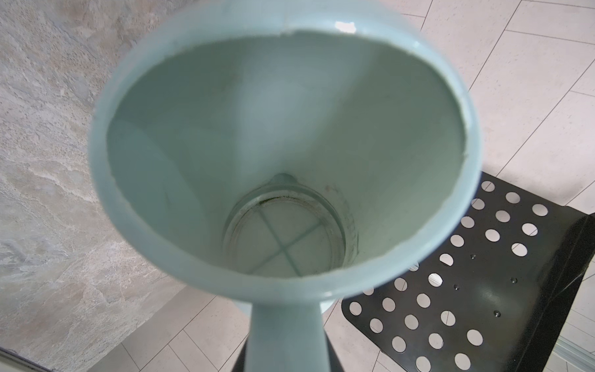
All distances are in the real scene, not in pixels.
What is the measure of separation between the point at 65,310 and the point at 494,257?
70.5 centimetres

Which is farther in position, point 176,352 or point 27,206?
point 176,352

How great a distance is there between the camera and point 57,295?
27.0 cm

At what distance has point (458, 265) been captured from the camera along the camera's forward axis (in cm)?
42.3

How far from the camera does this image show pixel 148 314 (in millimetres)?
420

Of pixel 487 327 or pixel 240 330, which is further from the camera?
pixel 240 330

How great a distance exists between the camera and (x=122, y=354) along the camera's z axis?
417 millimetres

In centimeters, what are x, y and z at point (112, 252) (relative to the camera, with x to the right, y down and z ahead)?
(-27.8, 9.3, 31.1)

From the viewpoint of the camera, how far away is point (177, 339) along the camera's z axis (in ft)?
1.497

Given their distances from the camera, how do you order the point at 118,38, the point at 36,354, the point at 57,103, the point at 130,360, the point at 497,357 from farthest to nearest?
the point at 130,360
the point at 497,357
the point at 36,354
the point at 118,38
the point at 57,103

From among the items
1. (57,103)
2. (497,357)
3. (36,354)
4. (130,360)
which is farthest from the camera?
(130,360)

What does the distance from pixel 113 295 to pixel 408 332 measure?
0.510m

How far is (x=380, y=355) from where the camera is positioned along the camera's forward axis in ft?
1.656

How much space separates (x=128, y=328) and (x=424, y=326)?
1.813 ft

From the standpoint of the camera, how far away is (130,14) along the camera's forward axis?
0.776ft

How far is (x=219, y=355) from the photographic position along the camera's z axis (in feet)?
1.474

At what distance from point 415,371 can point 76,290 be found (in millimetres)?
539

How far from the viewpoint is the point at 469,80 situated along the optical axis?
474 millimetres

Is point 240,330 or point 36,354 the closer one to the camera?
point 36,354

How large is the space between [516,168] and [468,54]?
239 mm

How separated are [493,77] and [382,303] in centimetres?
45.0

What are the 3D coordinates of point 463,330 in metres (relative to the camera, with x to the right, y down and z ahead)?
(0.284, 0.231, 0.380)

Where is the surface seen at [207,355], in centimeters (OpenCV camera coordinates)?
(-19.4, 34.1, 44.6)
